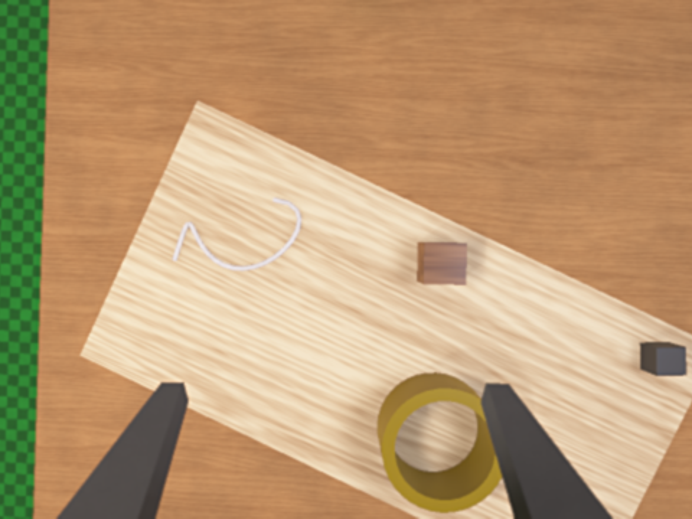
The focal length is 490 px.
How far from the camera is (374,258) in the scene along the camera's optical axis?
41.8 cm

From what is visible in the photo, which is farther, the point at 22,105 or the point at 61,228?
the point at 22,105

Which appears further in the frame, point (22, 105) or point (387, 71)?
point (22, 105)

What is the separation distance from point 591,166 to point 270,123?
273mm

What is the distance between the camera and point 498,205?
0.419 metres

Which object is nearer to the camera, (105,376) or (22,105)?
(105,376)

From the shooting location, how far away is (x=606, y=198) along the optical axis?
420 mm

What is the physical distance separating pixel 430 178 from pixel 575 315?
0.169 m

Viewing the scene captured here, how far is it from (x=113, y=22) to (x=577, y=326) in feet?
1.546

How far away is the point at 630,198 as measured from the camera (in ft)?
1.379

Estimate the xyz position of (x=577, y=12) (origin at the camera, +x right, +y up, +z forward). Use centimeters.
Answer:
(19.2, 20.6, 41.5)

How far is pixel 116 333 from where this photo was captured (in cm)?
41.6

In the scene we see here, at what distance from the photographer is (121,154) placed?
0.412m

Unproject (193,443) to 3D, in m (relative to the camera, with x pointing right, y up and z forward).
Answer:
(-0.132, -0.160, 0.420)

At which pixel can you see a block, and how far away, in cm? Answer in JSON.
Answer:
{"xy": [441, 263], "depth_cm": 38.6}

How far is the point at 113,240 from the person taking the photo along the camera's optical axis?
0.414 m

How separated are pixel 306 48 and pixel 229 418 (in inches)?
12.73

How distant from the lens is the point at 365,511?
42.4 cm
